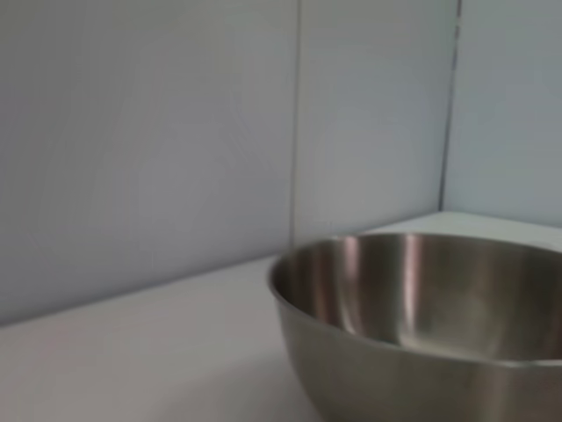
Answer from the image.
Of pixel (x=398, y=242) and pixel (x=428, y=210), the one nearer the lens is pixel (x=398, y=242).
The z-distance from the camera to pixel (x=242, y=187) is 63.6 cm.
Pixel (x=153, y=313) appears at a camera distance of 49.6 cm.
The z-distance from the camera to pixel (x=396, y=338) is 41.1 cm.
Depth comparison of pixel (x=47, y=287) and pixel (x=243, y=69): the farther is pixel (x=243, y=69).
As the crow flies, pixel (x=243, y=69) to pixel (x=153, y=313) is 28.9 cm.
